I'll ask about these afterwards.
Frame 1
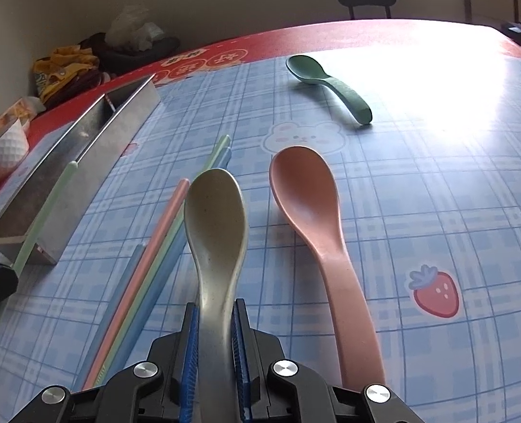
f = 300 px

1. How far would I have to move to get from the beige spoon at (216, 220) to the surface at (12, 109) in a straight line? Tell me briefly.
approx 90.1 centimeters
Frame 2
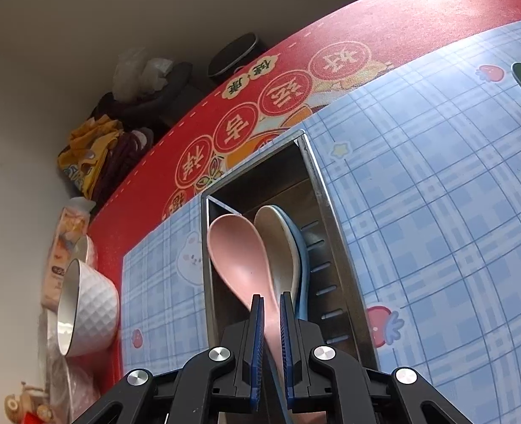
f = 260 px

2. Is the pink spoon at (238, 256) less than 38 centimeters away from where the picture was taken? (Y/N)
Y
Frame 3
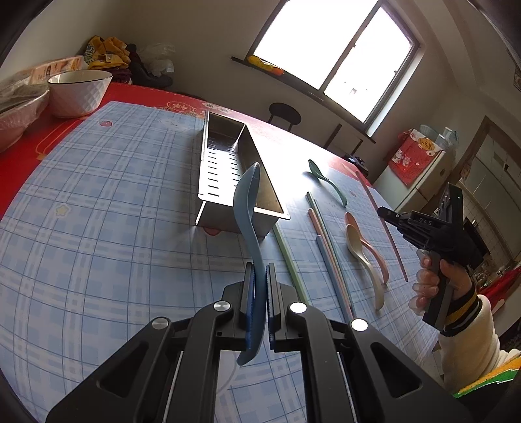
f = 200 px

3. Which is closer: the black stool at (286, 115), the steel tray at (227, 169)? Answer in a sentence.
The steel tray sits closer.
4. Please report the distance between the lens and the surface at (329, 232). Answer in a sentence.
That's 29.6 centimeters.
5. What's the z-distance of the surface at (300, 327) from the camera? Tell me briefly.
About 7.0 centimeters from the camera.
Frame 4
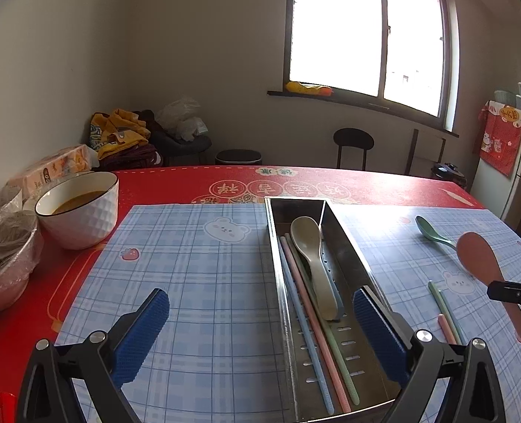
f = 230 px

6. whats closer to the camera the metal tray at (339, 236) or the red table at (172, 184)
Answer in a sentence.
The metal tray is the nearer one.
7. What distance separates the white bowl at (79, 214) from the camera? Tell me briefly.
Approximately 21.9 centimeters.
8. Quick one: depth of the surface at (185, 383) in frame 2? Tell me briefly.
Maybe 6.0 centimeters.
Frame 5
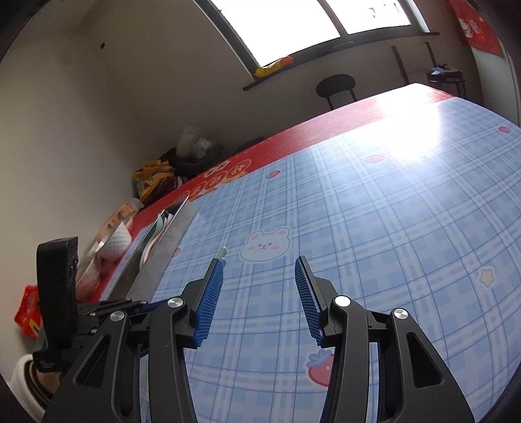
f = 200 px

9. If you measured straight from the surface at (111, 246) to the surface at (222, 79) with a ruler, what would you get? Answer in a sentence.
It's about 112.6 centimeters.
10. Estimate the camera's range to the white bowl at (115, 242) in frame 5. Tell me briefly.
Maybe 49.5 centimeters.
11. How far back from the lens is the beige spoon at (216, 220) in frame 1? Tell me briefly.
Around 14.1 centimeters.
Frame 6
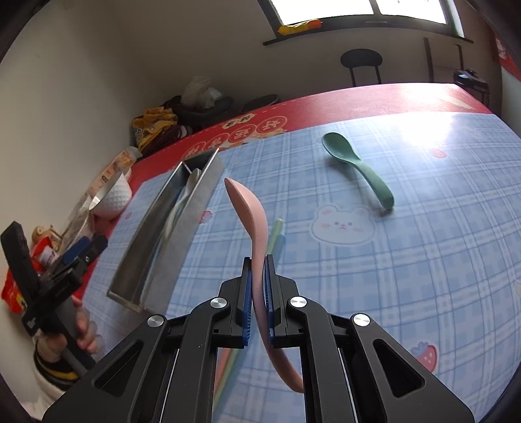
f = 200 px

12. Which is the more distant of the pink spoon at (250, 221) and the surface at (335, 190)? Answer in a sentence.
The surface at (335, 190) sits farther back.
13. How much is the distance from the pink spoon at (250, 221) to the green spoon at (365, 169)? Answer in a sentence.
My estimate is 15.3 centimeters.
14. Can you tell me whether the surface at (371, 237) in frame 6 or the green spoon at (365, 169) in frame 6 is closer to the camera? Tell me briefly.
The surface at (371, 237) in frame 6, it seems.
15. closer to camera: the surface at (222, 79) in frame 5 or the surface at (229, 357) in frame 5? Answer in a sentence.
The surface at (229, 357) in frame 5 is nearer the lens.
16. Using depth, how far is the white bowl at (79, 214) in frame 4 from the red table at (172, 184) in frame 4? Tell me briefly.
Roughly 24.5 centimeters.
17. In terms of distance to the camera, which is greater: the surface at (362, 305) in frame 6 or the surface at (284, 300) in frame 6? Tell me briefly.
The surface at (362, 305) in frame 6, I'd say.
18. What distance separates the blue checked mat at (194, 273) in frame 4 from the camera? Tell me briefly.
Somewhere near 24.0 centimeters.
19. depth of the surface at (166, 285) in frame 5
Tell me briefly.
27.0 centimeters, roughly.
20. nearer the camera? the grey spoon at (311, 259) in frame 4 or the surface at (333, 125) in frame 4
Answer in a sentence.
Pretty sure it's the grey spoon at (311, 259) in frame 4.
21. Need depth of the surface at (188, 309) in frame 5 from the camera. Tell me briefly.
Roughly 7.5 centimeters.
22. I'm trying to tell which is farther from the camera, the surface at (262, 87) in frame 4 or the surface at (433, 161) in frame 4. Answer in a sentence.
I think the surface at (433, 161) in frame 4.
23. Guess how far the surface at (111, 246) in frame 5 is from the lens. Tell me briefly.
Roughly 48.5 centimeters from the viewpoint.
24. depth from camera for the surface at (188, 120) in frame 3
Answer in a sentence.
It's 37.9 centimeters away.
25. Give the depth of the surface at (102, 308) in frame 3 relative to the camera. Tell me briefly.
9.6 centimeters.
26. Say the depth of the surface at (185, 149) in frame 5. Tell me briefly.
Roughly 113.7 centimeters from the viewpoint.
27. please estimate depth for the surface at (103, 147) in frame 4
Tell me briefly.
About 59.2 centimeters.
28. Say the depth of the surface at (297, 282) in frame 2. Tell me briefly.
14.4 centimeters or so.
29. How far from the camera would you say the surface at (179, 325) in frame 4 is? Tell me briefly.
18.0 centimeters or so.
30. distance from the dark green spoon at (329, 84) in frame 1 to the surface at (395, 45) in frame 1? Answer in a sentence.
They're about 21.9 centimeters apart.
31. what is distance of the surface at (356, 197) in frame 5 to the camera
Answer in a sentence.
The camera is 20.2 centimeters from the surface at (356, 197) in frame 5.
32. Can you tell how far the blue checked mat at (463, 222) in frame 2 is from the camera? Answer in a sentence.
It's 11.7 centimeters away.
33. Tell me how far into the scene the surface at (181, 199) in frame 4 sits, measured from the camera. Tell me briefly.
39.5 centimeters or so.
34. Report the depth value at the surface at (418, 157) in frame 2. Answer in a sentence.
It's about 15.0 centimeters away.
